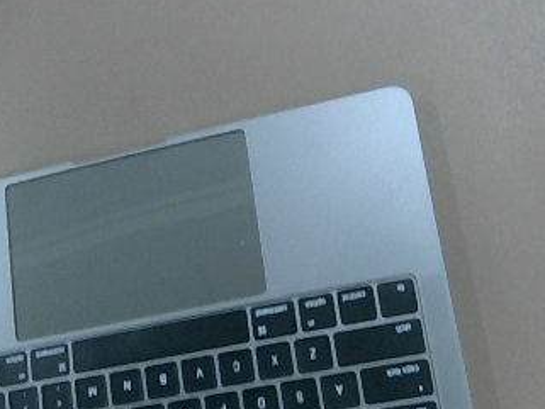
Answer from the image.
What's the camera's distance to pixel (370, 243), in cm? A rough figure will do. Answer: 37 cm.
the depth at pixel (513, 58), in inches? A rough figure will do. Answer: 15 in.
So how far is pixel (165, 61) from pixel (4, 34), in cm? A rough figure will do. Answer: 10 cm.
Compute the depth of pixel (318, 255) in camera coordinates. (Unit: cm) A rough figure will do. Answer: 38 cm.
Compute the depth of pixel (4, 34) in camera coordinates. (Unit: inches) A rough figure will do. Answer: 18 in.
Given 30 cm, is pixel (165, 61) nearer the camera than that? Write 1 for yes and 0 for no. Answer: 0
